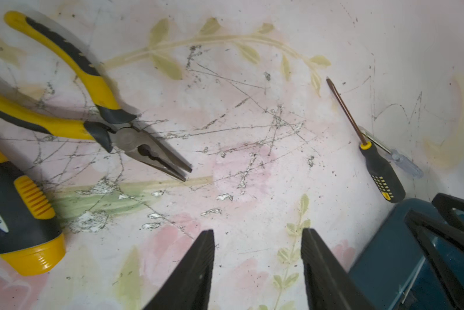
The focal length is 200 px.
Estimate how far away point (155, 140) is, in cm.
17.8
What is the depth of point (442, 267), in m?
0.161
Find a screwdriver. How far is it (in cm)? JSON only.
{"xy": [379, 168], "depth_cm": 25.9}
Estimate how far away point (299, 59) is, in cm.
22.5
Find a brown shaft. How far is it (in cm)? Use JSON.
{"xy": [330, 84], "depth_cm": 24.1}
